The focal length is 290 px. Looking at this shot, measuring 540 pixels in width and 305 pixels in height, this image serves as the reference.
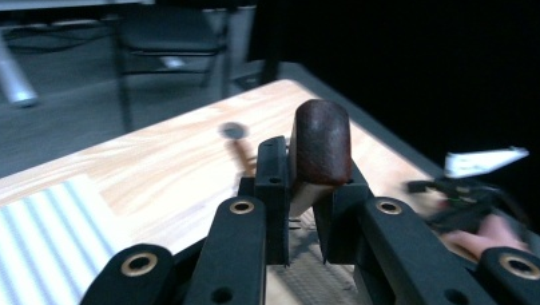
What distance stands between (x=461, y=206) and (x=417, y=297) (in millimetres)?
448

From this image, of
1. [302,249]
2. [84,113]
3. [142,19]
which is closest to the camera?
[302,249]

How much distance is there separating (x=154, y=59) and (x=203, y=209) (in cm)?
150.7

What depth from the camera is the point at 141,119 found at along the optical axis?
1326 mm

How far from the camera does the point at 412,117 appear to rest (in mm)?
1163

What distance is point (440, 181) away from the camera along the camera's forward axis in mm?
481

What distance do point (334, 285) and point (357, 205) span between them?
33.5 cm

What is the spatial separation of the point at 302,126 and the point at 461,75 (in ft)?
3.754

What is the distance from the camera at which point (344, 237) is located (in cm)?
8.1

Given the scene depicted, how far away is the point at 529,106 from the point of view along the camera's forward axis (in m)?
0.867

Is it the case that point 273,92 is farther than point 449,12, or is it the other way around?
point 449,12

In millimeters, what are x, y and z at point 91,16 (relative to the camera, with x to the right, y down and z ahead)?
(-1144, -870, 1851)

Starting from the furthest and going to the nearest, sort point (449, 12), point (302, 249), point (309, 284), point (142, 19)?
1. point (142, 19)
2. point (449, 12)
3. point (302, 249)
4. point (309, 284)

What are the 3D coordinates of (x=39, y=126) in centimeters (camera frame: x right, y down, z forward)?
(-95.9, -10.8, 120.1)

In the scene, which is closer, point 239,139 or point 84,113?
point 239,139

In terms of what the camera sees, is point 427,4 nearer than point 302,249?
No

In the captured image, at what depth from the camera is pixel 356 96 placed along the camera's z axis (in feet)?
4.487

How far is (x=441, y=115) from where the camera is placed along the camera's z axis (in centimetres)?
107.2

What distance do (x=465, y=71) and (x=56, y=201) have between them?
1159mm

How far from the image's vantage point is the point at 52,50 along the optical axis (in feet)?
5.186

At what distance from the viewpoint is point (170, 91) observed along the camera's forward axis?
1512 mm

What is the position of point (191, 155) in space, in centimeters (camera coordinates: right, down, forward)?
(-12.9, 0.6, 47.8)

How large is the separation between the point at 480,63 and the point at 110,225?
1.116m
